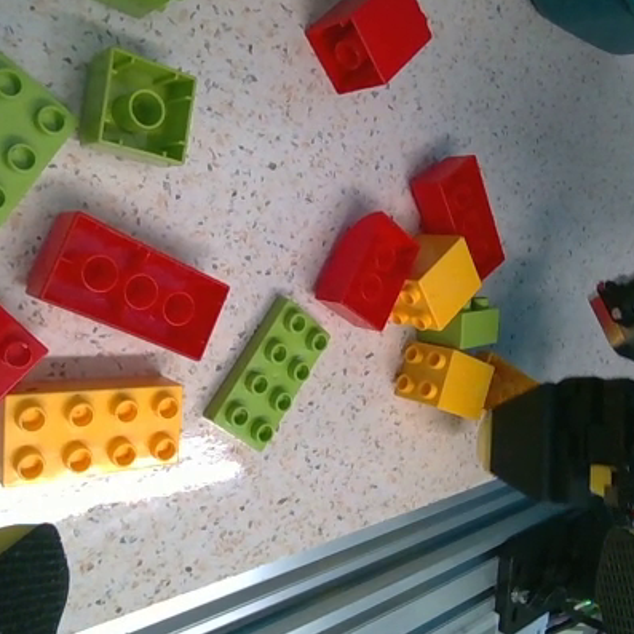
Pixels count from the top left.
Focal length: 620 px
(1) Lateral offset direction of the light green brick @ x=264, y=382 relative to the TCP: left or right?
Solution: Horizontally, the light green brick @ x=264, y=382 is offset from the gripper to the left.
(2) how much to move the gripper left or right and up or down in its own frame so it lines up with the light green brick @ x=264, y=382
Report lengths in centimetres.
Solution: To line the gripper up with the light green brick @ x=264, y=382 in its own frame, it should move 3.0 cm to the left and 7.1 cm down.
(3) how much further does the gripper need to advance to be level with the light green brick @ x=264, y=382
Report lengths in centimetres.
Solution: The gripper's remaining advance to be level with the light green brick @ x=264, y=382 is 16.4 cm.
